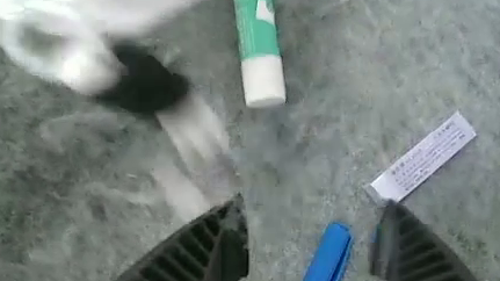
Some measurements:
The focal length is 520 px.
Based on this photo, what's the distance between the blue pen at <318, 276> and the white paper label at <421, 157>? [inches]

3.1 in

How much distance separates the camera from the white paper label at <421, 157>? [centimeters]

26.6 cm

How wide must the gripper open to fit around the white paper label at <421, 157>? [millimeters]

16 mm

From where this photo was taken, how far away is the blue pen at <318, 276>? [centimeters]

24.2 cm

